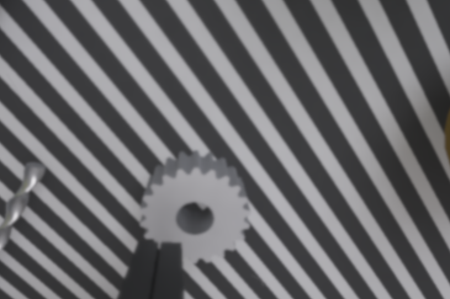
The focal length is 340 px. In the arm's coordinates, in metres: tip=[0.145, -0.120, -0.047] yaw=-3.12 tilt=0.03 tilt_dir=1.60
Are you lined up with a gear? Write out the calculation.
Gear: pixel (196, 224)
Where the gripper would land: (166, 224)
Offset right in the image ~ 0.011 m
Offset up in the image ~ 0.006 m
Image right, in the arm's axes = (cos(yaw), sin(yaw)) = (cos(-3.12), sin(-3.12)) = (-1.000, -0.022)
Image up, in the arm's axes = (-sin(yaw), cos(yaw)) = (0.022, -1.000)
Move = offset right * image right + offset up * image up = 0.011 * (-1.000, -0.022) + 0.006 * (0.022, -1.000) = (-0.011, -0.006) m
Goal = tip + move = (0.145, -0.120) + (-0.011, -0.006) = (0.134, -0.126) m
Length of the move = sqrt((-0.011)**2 + (-0.006)**2) = 0.013 m
Lined up (within 0.02 m)? 0.013 < 0.02, so yes
